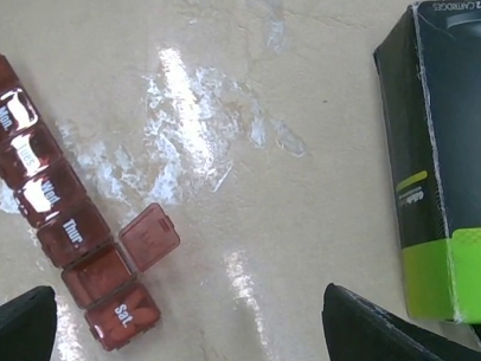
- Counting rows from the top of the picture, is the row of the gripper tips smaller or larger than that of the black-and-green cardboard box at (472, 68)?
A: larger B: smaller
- A
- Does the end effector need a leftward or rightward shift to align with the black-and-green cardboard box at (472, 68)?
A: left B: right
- B
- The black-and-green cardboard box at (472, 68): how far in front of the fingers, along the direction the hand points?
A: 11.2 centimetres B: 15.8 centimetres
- B
